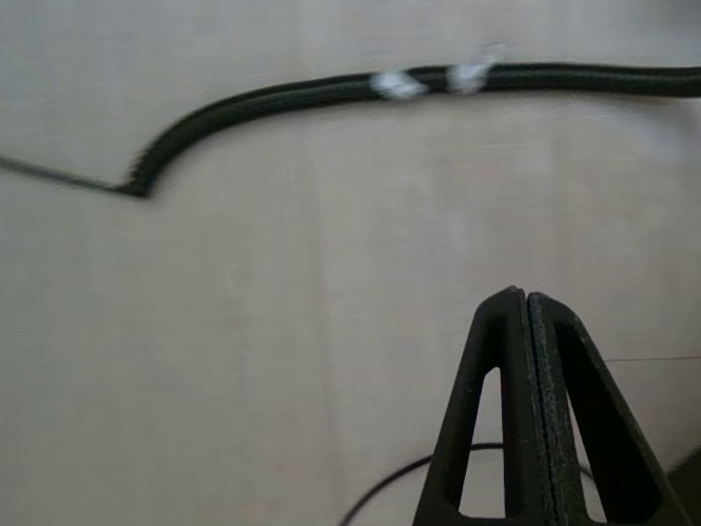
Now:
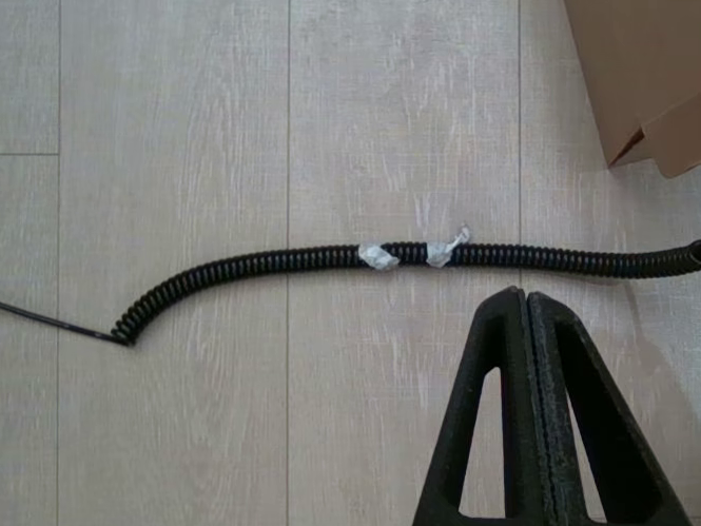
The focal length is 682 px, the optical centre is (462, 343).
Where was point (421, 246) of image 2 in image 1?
[448, 69]
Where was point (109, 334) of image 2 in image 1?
[122, 187]
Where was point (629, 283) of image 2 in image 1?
[688, 102]
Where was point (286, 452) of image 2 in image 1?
[319, 303]
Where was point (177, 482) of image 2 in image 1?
[213, 337]
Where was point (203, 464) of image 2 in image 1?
[237, 318]
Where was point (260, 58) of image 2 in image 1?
out of view
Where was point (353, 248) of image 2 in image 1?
[372, 76]
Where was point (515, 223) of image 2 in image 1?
[556, 35]
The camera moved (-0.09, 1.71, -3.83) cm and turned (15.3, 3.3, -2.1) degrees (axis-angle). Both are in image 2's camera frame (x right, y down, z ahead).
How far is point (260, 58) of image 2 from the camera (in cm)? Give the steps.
Same point in image 1: out of view, so can't triangulate
Depth by eye ≈ 59.4 cm
